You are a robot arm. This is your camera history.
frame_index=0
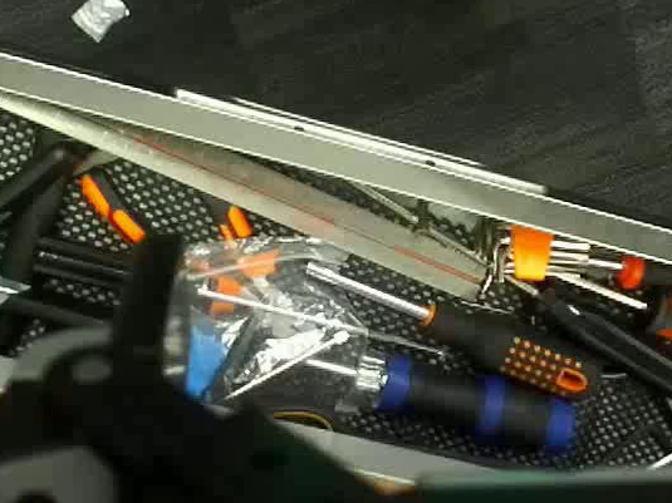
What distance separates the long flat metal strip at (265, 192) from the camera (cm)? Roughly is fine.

I'd estimate 53 cm.

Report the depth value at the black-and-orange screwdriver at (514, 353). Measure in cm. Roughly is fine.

The black-and-orange screwdriver at (514, 353) sits about 55 cm away.

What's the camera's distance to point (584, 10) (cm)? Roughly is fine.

It's roughly 133 cm from the lens.

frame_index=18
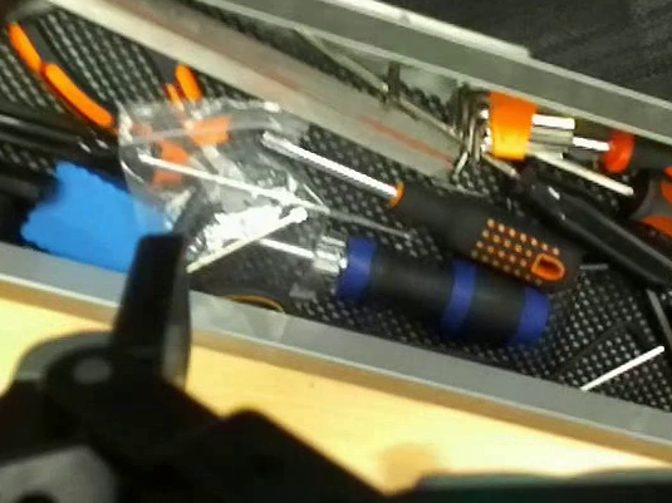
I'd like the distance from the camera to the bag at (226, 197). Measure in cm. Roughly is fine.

Its depth is about 50 cm.

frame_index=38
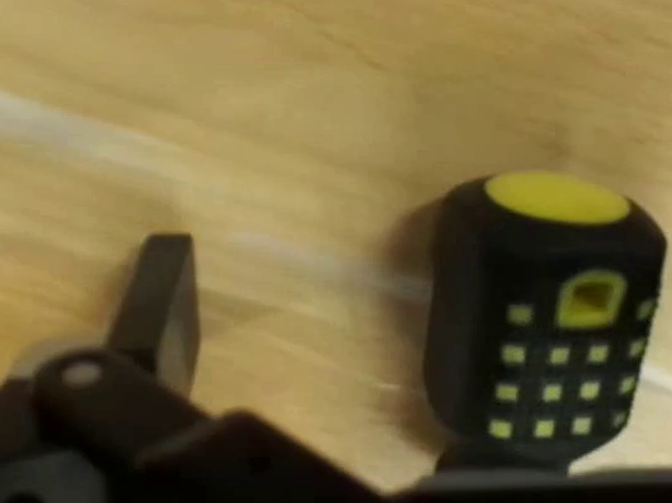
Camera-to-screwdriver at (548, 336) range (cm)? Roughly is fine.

It's about 15 cm away.

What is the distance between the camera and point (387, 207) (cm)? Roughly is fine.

Roughly 18 cm.

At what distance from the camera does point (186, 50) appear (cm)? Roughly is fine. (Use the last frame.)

That's 16 cm.

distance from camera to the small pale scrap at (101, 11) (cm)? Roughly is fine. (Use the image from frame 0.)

About 129 cm.

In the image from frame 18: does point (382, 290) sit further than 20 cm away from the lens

yes

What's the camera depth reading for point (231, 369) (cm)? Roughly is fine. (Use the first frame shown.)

Point (231, 369) sits about 55 cm away.

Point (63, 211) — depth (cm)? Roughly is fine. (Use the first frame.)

Depth: 53 cm.

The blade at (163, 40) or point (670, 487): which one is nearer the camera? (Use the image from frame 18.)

Should be point (670, 487).

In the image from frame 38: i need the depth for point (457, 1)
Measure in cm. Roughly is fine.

17 cm or so.

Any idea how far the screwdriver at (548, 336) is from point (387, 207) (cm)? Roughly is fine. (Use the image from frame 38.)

roughly 4 cm

